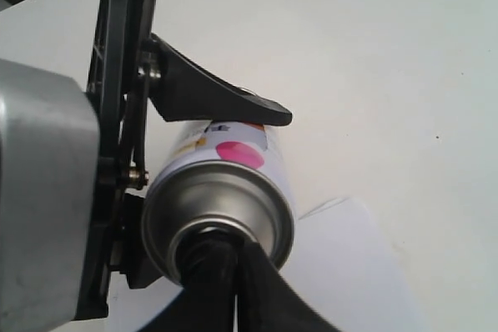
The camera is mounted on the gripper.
> How do I get my jaws over to the spray can at (233, 171)? Need all three directions. In cm, please. Tell me briefly.
0.0 cm to the left, 2.7 cm up and 3.1 cm forward from the fingertips.
